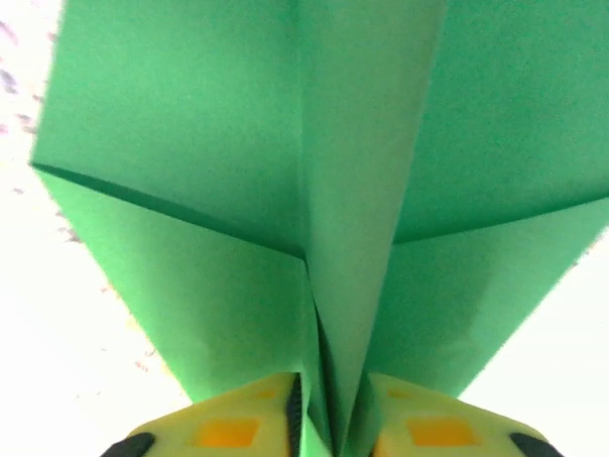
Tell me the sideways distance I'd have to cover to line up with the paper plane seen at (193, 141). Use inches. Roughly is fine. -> left by 1
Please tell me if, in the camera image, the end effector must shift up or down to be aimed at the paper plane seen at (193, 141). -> up
